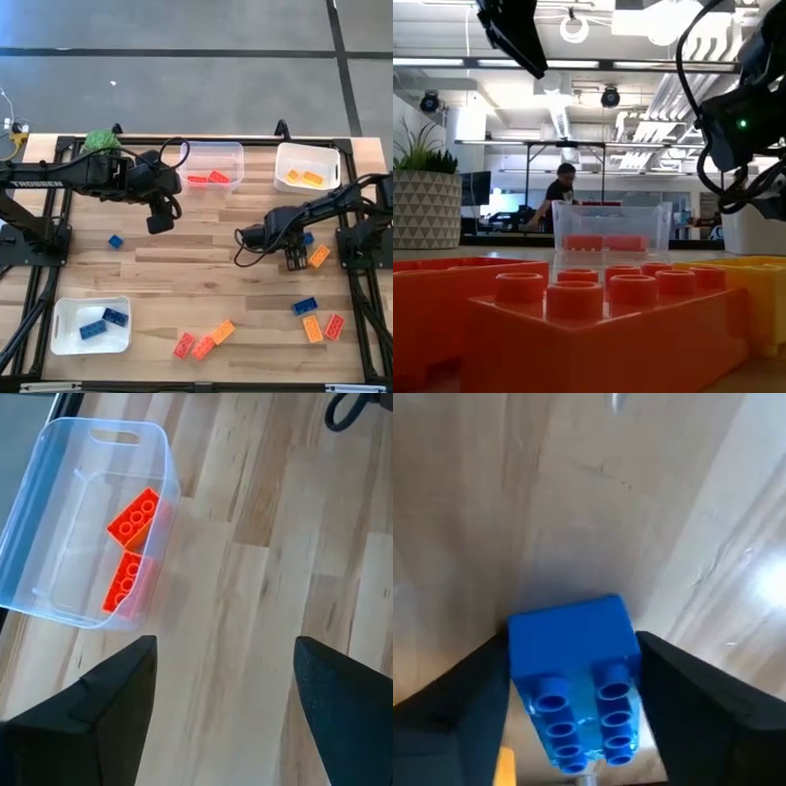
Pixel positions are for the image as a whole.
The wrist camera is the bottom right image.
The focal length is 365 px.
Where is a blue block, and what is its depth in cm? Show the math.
Pixel: (575, 661)
Endpoints: (522, 700), (639, 676)
Apparent size = √((639 - 522)² + (700 - 676)²) = 119 px
Real size ≈ 3.0 cm
Depth = focal length · real size / apparent size = 365 · 3.0 / 119 = 9.2 cm
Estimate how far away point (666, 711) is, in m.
0.08
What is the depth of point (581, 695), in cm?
9.2
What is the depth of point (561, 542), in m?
0.08
